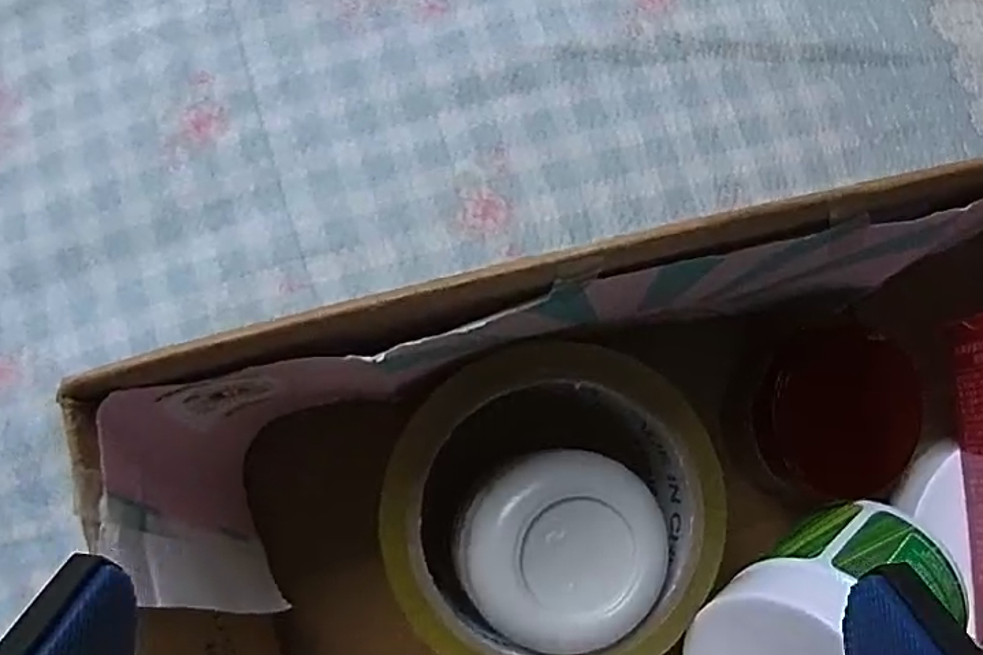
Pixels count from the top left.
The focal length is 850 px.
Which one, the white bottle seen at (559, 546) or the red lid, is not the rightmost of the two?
The white bottle.
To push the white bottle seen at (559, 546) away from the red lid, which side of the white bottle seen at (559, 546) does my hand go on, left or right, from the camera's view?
Right.
